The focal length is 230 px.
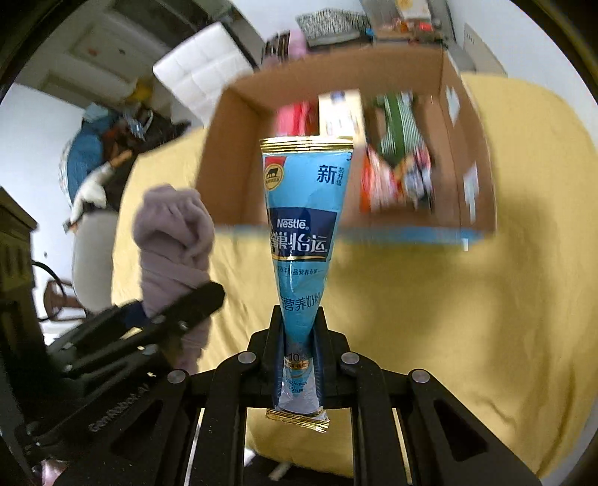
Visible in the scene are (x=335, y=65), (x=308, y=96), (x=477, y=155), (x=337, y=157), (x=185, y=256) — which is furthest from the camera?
(x=308, y=96)

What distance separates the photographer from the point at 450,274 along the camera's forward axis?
0.230m

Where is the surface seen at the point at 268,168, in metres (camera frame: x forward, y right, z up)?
(0.070, -0.009, 0.027)

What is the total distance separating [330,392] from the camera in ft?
0.206

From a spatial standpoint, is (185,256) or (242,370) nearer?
(242,370)

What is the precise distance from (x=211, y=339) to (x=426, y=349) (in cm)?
32.8

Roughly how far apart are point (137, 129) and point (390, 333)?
237.5 cm

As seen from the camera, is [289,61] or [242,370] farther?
[289,61]

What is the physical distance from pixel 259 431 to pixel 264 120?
530mm

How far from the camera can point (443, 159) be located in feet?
0.796

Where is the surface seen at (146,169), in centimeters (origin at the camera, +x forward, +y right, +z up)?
(52.2, -42.7, 23.9)

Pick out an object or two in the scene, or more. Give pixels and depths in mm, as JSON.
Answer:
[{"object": "blue Nestle milk-powder pouch", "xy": [305, 209], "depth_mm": 71}]

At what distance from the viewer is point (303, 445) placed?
0.268 m

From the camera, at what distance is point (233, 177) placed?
0.302m

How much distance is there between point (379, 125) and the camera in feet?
0.923

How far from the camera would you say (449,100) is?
226 millimetres

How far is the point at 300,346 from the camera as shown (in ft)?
0.324

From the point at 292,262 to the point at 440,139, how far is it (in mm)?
307
